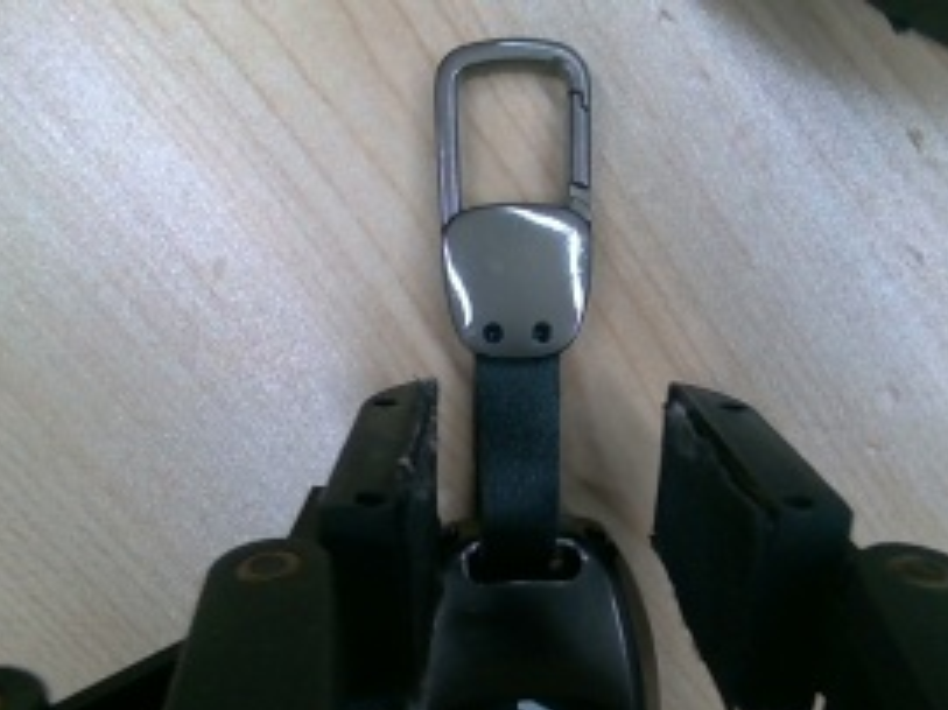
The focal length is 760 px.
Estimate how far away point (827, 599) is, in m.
0.071
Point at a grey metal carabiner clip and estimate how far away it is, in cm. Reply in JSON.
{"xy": [519, 246], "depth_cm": 10.3}
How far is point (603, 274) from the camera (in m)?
0.113
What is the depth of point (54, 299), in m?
0.112
